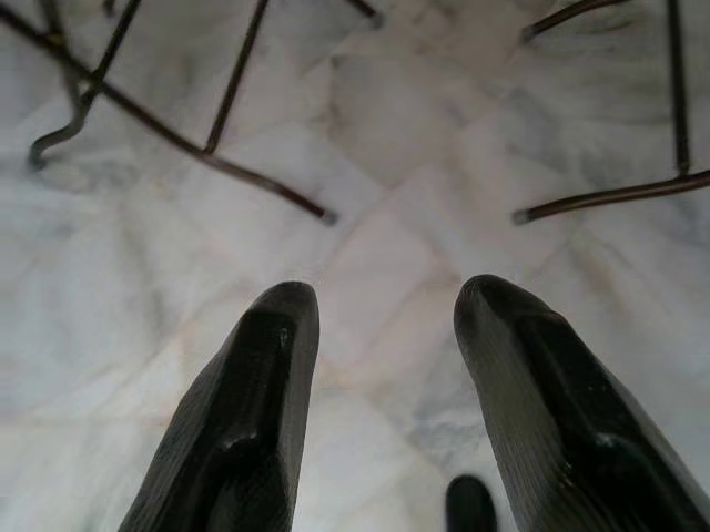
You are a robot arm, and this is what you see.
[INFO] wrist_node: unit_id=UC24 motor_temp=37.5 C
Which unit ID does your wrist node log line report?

UC24

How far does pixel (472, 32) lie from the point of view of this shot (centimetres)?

92.7

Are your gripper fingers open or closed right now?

They are open, with a clear gap between them.

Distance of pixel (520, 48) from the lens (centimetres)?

90.5

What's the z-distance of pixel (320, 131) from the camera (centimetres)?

88.8

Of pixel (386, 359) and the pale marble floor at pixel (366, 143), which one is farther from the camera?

pale marble floor at pixel (366, 143)

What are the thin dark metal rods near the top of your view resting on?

They are resting on the pale, marble-patterned floor.

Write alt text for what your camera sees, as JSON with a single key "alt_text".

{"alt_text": "Two black gripper fingers pointing toward a pale marbled floor, with thin dark metal rods at the top left and top right."}

